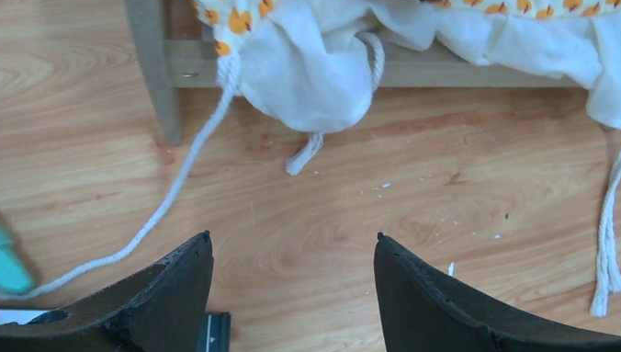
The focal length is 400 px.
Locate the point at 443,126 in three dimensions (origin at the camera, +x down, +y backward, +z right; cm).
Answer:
(-5.1, -42.3, 13.8)

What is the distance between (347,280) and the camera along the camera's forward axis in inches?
13.97

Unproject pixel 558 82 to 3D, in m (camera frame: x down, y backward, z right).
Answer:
(-0.081, -0.353, 0.214)

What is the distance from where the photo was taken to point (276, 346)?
0.325m

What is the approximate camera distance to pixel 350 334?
1.122 ft

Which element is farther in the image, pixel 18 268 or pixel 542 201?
pixel 542 201

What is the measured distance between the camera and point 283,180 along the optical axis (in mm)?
367

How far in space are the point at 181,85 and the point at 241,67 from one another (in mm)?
79

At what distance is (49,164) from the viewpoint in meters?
0.324

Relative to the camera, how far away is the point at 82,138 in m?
0.336

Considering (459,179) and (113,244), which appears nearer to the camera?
(113,244)

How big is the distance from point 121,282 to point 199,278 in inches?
1.39

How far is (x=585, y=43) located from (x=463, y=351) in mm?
289

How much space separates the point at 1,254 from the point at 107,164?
0.102 meters

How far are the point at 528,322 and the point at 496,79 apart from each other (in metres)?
0.301

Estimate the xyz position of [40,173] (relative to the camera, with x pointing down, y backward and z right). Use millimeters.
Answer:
(-2, -321, -225)

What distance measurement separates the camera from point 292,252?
13.81 inches

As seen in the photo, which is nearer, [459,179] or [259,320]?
[259,320]

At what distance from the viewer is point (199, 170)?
35.2 centimetres

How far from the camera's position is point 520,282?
0.393 meters

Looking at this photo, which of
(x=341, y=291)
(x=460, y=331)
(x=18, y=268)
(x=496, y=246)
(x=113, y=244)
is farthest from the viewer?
(x=496, y=246)

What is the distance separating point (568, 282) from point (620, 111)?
0.184 m

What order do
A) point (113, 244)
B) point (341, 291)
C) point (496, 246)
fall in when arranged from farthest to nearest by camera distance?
point (496, 246) → point (341, 291) → point (113, 244)
